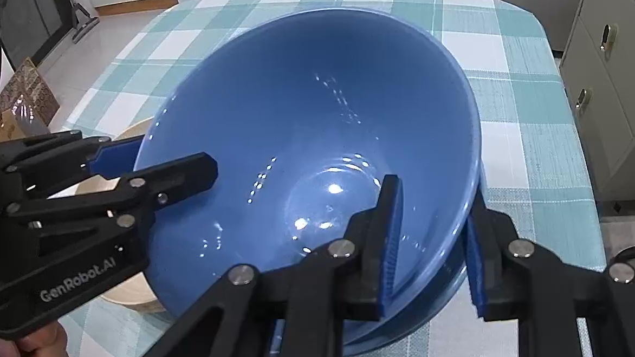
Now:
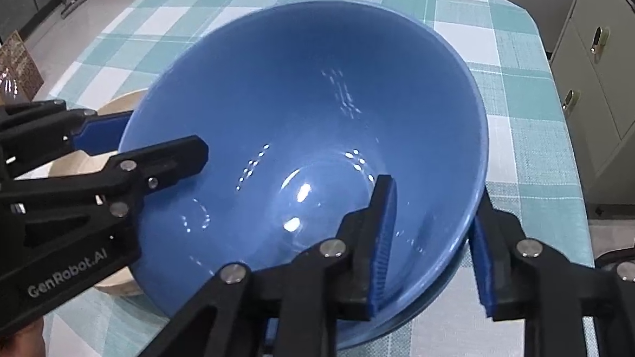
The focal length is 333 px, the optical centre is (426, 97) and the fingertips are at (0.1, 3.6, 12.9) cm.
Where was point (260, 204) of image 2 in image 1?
[270, 214]
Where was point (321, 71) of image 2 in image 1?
[323, 82]
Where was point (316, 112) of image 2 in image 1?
[318, 123]
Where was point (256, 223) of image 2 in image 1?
[267, 233]
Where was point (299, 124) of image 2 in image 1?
[303, 136]
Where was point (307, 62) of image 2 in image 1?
[309, 73]
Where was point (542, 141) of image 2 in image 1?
[552, 145]
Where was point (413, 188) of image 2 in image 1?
[418, 189]
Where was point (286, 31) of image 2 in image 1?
[290, 42]
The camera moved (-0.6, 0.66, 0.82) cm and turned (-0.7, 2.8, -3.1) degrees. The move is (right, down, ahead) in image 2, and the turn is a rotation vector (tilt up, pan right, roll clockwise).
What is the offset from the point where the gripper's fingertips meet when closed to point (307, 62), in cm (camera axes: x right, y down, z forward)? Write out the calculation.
Same point in image 1: (309, 73)
Lens distortion: too large to triangulate
Estimated depth ≈ 18.2 cm
Right of the camera ≈ -6.9 cm
Down from the camera ≈ -2.1 cm
Offset = (right, down, depth) - fingertips = (-6.9, -2.1, 18.2) - (0.1, 3.6, 12.9) = (-7.0, -5.7, 5.3) cm
Would the fingertips close on that exact spot? no
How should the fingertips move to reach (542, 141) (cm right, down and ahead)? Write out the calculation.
Same point in image 1: (552, 145)
Lens distortion: too large to triangulate
Estimated depth ≈ 29.0 cm
Right of the camera ≈ 10.5 cm
Down from the camera ≈ 3.9 cm
Offset = (right, down, depth) - fingertips = (10.5, 3.9, 29.0) - (0.1, 3.6, 12.9) = (10.4, 0.3, 16.1) cm
Would the fingertips close on that exact spot? no
